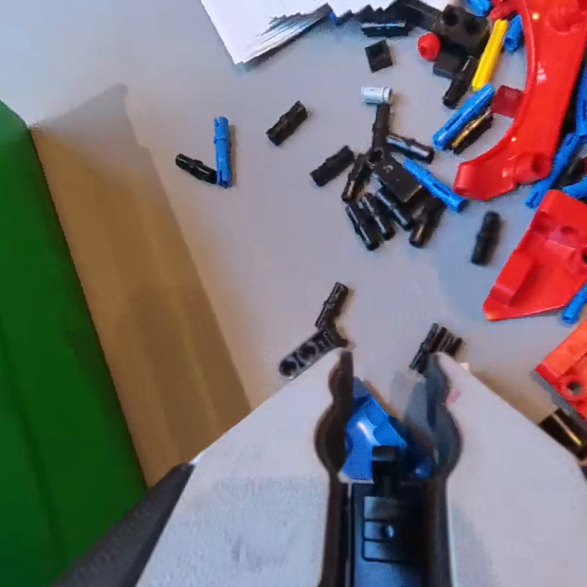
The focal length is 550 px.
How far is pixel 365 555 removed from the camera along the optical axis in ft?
0.500

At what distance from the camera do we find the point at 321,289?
0.190 m

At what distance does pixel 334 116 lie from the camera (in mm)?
208

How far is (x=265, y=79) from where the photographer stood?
22.4cm

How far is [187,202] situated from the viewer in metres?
0.221

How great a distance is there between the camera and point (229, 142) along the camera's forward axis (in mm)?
217

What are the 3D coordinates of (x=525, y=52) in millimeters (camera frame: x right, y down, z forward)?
(77, -76, 187)

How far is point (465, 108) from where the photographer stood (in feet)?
0.602

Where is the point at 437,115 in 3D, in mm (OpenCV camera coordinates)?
(51, -57, 193)

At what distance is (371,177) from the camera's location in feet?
0.640

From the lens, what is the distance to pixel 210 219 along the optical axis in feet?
0.707
